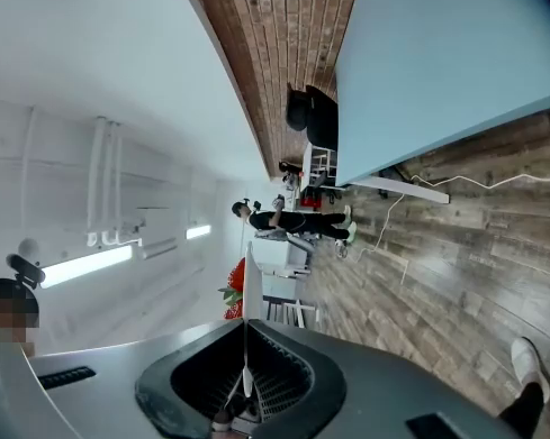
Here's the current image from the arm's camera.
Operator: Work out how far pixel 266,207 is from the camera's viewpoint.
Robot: 4.48 metres
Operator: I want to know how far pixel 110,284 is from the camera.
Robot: 1.59 metres
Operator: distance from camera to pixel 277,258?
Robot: 4.46 metres
